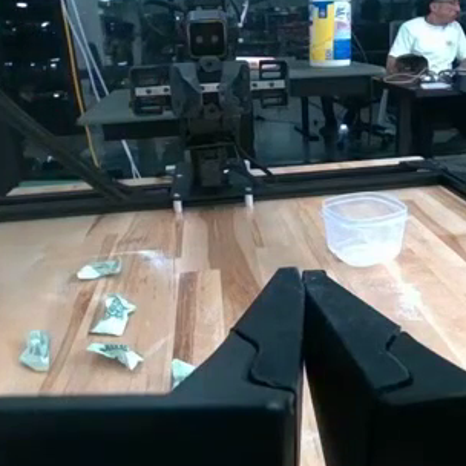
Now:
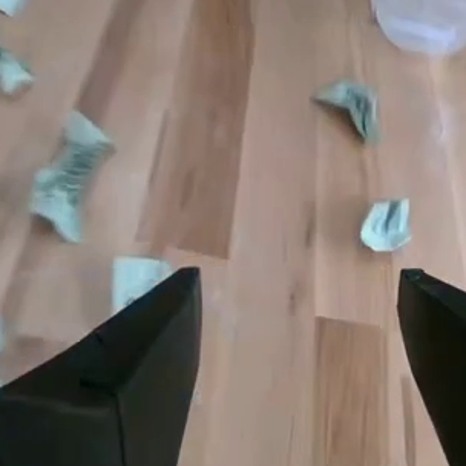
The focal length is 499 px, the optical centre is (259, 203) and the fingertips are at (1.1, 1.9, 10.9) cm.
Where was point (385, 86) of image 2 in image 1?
[361, 289]
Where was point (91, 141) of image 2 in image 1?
[187, 371]
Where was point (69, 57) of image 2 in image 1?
[160, 342]
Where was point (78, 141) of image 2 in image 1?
[180, 374]
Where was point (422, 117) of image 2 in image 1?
[392, 296]
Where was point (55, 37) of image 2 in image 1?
[149, 335]
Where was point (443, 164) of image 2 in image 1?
[419, 314]
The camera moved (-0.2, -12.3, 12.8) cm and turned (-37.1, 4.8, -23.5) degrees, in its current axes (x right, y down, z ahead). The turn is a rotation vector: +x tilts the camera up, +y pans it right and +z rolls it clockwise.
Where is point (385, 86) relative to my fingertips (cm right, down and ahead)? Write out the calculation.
Match in image 1: (361, 289)
Lens distortion: small
With the camera's turn undone = (361, 289) rotated by (37.1, -4.8, 23.5) degrees = (349, -14)
Parallax in y = -14 - 86 = -100 px
Pixels from centre = -14 - 203 = -217 px
Depth = (focal length × move down - pixels from centre × move ahead) / parallax = (499 × (-12.3) - (-217) × 12.8) / (-100) = (-6137.7 - (-2777.6)) / (-100) = -3360.1 / (-100) = 33.6 cm
Right of the camera = (x - centre x) × depth / focal length = (385 - 259) × 33.6 / 499 = 8.5 cm
Down from the camera = (y - centre y) × depth / focal length = (86 - 203) × 33.6 / 499 = -7.9 cm
Offset = (right, down, depth) - fingertips = (8.5, -7.9, 33.6) - (1.1, 1.9, 10.9) = (7.4, -9.8, 22.7) cm
Between the fingers? no
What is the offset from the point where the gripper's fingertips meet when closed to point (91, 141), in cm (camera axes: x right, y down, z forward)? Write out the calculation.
Match in image 1: (187, 371)
Lens distortion: small
With the camera's turn undone = (187, 371) rotated by (37.1, -4.8, 23.5) degrees = (147, -10)
Parallax in y = -10 - 141 = -151 px
Pixels from centre = -10 - 203 = -213 px
Depth = (focal length × move down - pixels from centre × move ahead) / parallax = (499 × (-12.3) - (-213) × 12.8) / (-151) = (-6137.7 - (-2726.4)) / (-151) = -3411.3 / (-151) = 22.6 cm
Right of the camera = (x - centre x) × depth / focal length = (91 - 259) × 22.6 / 499 = -7.6 cm
Down from the camera = (y - centre y) × depth / focal length = (141 - 203) × 22.6 / 499 = -2.8 cm
Offset = (right, down, depth) - fingertips = (-7.6, -2.8, 22.6) - (1.1, 1.9, 10.9) = (-8.7, -4.7, 11.7) cm
Between the fingers? no
